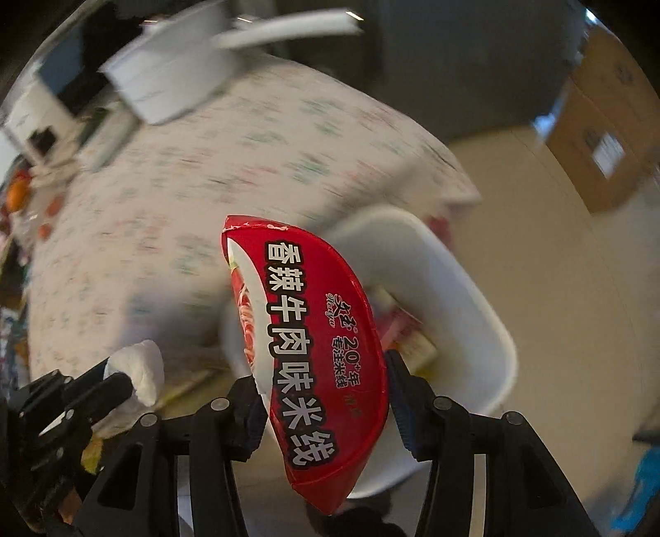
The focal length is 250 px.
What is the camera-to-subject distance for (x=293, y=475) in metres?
0.07

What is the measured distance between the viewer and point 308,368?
88 mm

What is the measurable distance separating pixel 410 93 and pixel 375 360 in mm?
498

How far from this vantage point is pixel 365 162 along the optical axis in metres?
0.20

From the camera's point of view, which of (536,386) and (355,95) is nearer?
(355,95)

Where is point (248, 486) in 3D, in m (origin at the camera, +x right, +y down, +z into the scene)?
(-0.181, 0.427, 0.409)

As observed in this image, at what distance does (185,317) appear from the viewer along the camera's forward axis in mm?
191

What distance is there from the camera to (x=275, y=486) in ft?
1.33

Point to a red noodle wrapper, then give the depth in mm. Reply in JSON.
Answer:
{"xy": [314, 331], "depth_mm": 96}

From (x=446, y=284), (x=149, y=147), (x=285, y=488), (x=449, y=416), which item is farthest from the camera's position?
(x=285, y=488)

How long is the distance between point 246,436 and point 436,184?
0.852 ft

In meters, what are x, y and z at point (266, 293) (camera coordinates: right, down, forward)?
(-0.025, 0.001, 0.095)

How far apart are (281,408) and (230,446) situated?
22 mm

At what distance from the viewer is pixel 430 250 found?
0.23 metres

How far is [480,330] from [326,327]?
189 millimetres

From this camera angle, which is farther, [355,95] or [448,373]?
[448,373]

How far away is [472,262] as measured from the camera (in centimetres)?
47.6

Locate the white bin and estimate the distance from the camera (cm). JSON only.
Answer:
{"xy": [474, 298], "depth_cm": 20.5}

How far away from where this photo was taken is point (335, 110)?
0.755 feet
